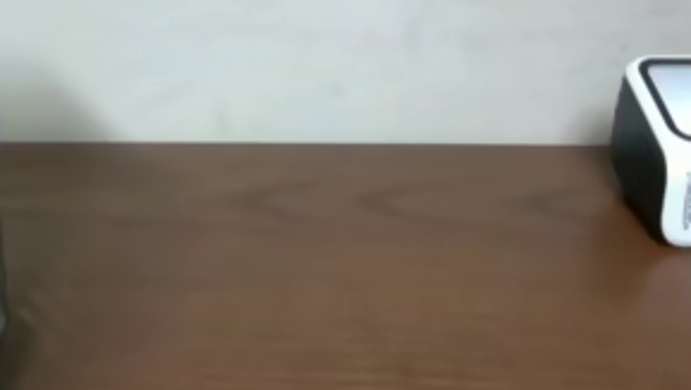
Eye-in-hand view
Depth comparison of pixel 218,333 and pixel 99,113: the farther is pixel 99,113.
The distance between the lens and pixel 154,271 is 44.7 cm.
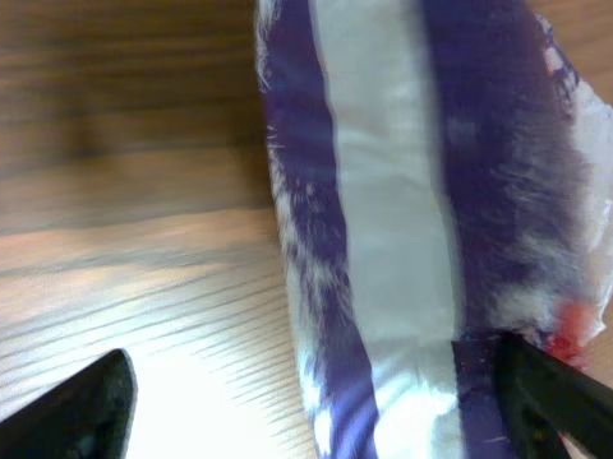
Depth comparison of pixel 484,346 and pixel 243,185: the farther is pixel 243,185.
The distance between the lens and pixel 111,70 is 14.6 cm.
